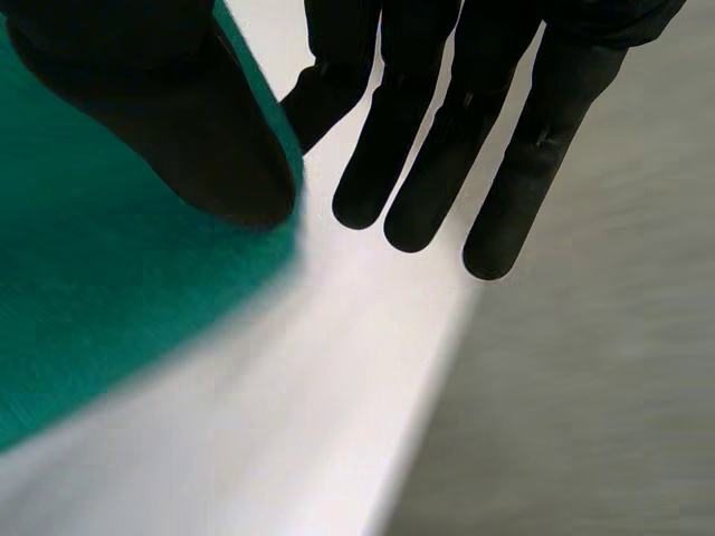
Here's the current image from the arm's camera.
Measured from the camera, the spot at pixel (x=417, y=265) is 56.0 centimeters away.
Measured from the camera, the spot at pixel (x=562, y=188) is 56.2 centimeters away.
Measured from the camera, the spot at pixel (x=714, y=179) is 49.4 centimeters away.
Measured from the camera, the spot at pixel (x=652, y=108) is 48.6 centimeters away.
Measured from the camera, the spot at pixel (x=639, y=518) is 75.2 centimeters away.
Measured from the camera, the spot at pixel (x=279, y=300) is 34.2 centimeters away.
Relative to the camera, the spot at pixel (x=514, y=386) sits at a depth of 73.0 centimeters.
